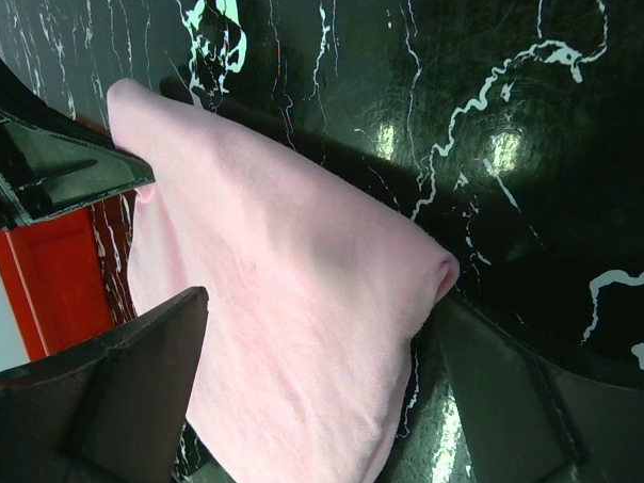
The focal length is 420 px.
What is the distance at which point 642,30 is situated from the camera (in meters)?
0.092

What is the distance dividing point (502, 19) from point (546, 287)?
3.02 inches

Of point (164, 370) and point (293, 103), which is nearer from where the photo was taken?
point (164, 370)

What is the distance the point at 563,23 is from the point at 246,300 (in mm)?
167

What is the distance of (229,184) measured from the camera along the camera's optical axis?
0.186 meters

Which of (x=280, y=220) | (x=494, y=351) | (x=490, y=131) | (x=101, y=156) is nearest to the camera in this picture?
(x=494, y=351)

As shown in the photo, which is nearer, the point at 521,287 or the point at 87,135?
the point at 521,287

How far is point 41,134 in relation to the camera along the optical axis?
246 millimetres

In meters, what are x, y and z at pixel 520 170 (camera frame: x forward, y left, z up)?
(0.119, -0.057, 0.021)

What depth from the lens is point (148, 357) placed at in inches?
3.96

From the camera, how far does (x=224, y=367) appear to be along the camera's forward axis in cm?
24.4

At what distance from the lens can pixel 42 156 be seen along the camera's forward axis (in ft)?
0.827

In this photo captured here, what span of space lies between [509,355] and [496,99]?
71 mm

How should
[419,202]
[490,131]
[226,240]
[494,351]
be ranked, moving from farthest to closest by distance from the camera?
[226,240]
[419,202]
[490,131]
[494,351]

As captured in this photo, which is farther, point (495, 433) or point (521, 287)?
point (521, 287)

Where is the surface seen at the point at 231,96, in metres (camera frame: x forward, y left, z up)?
(0.208, 0.045, 0.073)

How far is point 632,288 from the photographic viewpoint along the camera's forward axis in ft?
0.351

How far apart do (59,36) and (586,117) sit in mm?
425

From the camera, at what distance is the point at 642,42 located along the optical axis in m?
0.092

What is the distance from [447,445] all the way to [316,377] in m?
0.060

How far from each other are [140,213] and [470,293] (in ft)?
0.781

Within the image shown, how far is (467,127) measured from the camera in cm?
12.7

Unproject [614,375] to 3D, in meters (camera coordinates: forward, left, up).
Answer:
(0.070, -0.050, -0.023)
